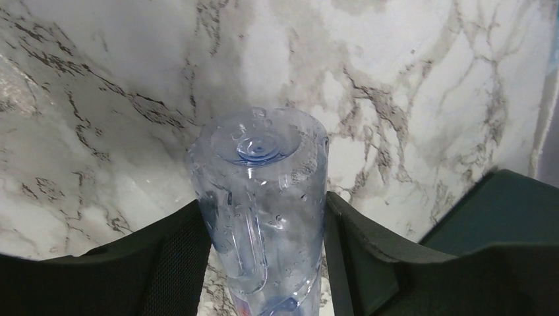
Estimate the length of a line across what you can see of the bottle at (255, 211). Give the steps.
Real span: about 5.3 cm
Edge pixels: (202, 211), (323, 211)
Span in the image = 323 - 202 = 121 px
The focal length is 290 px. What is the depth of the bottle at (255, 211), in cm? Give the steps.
Depth = focal length * real span / span in the image = 290 * 5.3 / 121 = 12.7 cm
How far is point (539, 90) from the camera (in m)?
0.322
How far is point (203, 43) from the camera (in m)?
0.132
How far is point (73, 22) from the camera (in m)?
0.106
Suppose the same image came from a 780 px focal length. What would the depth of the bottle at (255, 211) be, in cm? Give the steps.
Depth = focal length * real span / span in the image = 780 * 5.3 / 121 = 34.2 cm
